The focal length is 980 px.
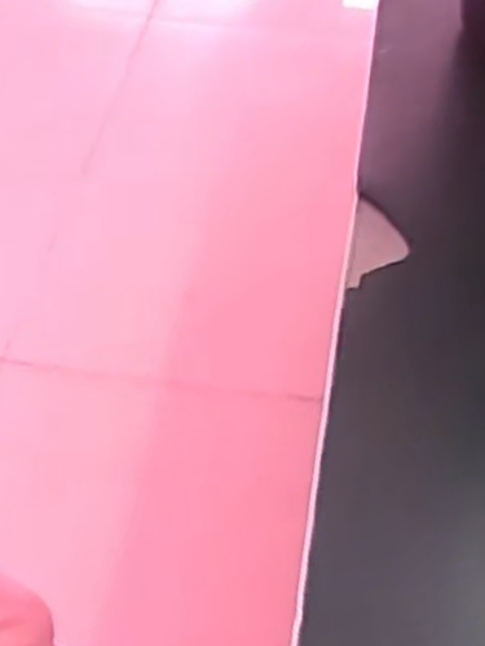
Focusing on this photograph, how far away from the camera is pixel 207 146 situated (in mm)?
1603

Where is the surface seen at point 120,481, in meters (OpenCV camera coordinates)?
(-0.139, 0.182, 1.121)

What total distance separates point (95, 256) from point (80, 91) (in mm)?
340

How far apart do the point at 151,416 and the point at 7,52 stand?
34.57 inches

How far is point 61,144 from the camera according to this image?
163.4cm

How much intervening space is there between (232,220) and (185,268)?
0.367 ft

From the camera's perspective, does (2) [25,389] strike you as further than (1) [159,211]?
No

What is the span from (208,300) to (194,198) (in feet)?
0.645

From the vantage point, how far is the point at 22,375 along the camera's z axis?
122.2 cm

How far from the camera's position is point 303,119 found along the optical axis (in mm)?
1580

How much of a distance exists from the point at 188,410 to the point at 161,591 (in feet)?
0.706

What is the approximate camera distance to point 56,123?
165.6cm

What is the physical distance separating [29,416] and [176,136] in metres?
0.623

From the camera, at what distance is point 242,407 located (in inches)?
44.82

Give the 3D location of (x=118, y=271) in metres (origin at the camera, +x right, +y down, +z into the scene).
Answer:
(-0.185, -0.075, 1.488)

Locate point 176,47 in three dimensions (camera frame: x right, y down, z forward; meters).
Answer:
(-0.108, -0.455, 1.671)

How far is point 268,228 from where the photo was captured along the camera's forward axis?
1.533 meters

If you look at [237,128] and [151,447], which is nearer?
[151,447]

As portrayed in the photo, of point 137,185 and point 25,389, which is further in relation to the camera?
point 137,185

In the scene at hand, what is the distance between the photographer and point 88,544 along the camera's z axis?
1102mm

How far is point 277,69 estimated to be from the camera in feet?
5.312
